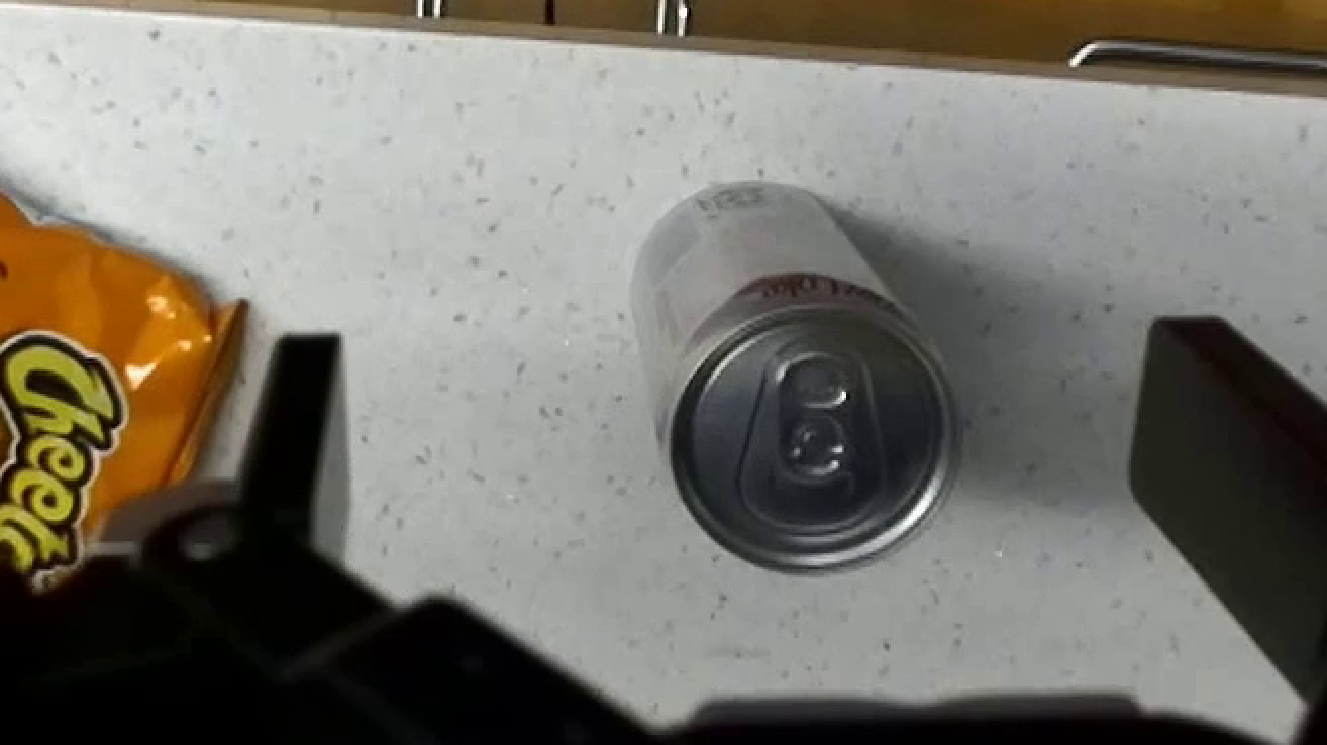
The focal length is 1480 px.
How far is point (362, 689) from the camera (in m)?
0.09
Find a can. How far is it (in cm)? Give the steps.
Position in the image: (788, 358)
Opposite edges: (657, 422), (917, 327)
Size in the image = √((917 - 657)² + (422 - 327)²) = 277 px
Actual size ≈ 5.0 cm
Depth = focal length · actual size / size in the image = 1480 · 5.0 / 277 = 26.7 cm
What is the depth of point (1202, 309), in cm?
37.8
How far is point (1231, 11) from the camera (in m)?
1.21
